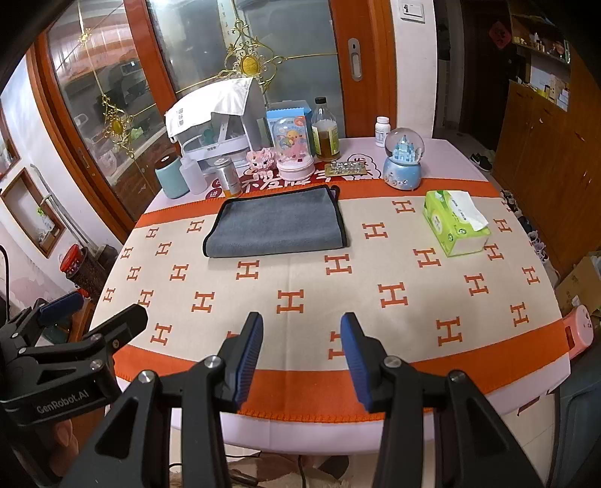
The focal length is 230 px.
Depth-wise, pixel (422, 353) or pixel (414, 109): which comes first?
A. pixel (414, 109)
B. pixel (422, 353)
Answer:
B
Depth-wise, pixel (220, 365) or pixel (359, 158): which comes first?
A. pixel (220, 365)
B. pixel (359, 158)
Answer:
A
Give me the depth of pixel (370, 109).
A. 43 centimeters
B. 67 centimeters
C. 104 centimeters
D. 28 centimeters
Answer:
B
